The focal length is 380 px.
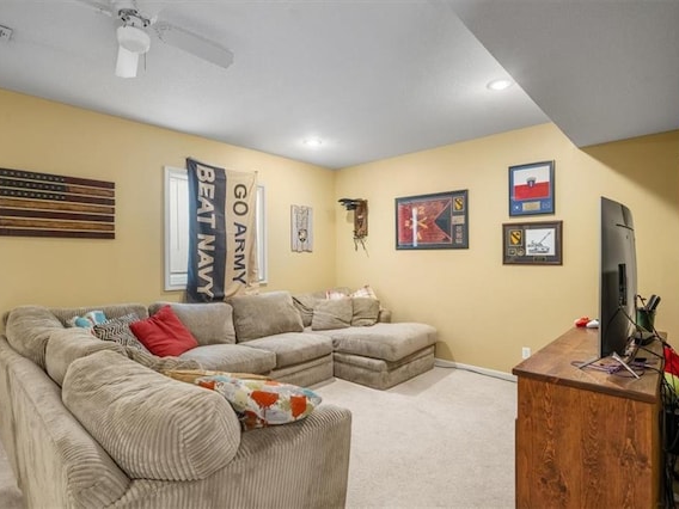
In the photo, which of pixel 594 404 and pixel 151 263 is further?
pixel 151 263

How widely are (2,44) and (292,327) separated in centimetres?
312

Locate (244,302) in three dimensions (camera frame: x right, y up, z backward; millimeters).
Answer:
(-982, -500, -3953)

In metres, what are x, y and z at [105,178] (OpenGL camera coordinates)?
(-2.03, 0.66, -3.32)

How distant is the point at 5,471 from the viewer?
2.28m

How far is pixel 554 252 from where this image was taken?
3.52m

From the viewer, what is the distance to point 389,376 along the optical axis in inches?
141

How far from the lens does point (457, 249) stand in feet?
13.8

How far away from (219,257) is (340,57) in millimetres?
2399

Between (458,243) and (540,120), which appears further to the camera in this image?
(458,243)

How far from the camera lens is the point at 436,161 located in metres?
4.38

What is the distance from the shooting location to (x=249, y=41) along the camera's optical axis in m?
2.19

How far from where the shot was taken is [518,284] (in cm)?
375

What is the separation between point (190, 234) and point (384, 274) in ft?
7.72

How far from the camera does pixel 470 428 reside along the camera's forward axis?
2.76 m

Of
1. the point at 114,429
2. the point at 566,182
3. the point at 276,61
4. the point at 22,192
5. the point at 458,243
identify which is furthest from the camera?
the point at 458,243

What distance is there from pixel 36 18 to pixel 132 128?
1.53m

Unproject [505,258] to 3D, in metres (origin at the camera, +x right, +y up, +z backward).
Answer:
(1.66, -0.04, -3.83)

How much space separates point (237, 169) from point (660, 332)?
415 cm

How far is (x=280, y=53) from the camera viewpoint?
231cm

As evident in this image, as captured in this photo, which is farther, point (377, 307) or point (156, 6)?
point (377, 307)

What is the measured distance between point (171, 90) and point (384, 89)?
1.57 m

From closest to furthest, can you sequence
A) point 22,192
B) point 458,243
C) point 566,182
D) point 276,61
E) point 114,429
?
point 114,429
point 276,61
point 22,192
point 566,182
point 458,243
